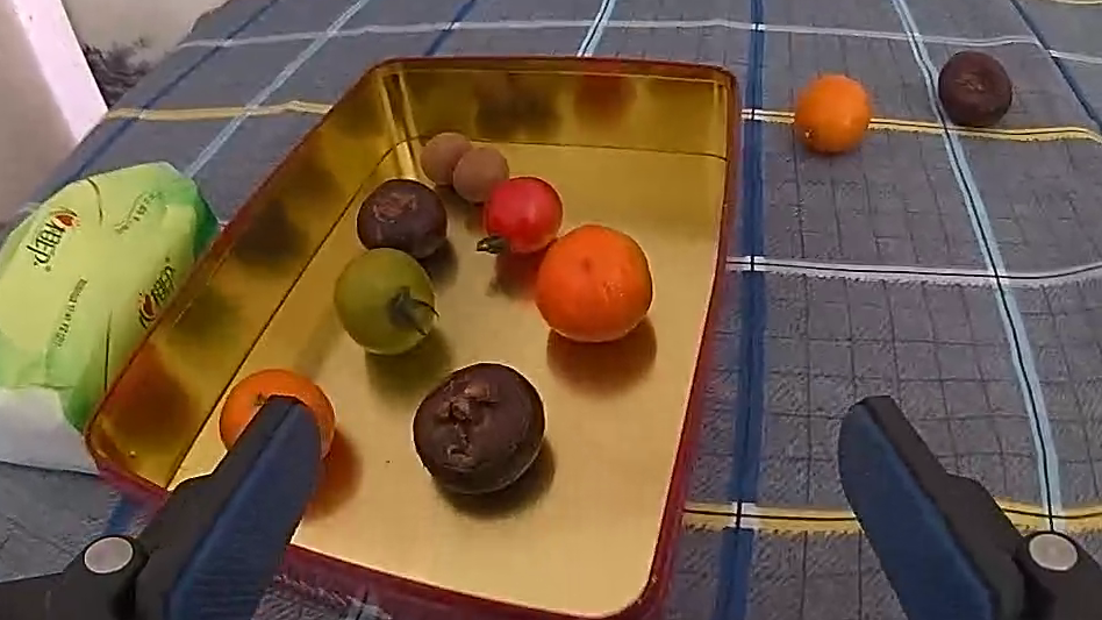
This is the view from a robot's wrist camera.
The span of the red tomato near (522, 218) from edge to edge is 3.0 cm.
Ranking the dark fruit near (482, 417) and the red tomato near (522, 218) by depth, the farther comes out as the red tomato.
In this image, the depth of the green packet is roughly 21.6 cm.
The depth of the grey plaid cloth is 24.0 cm.
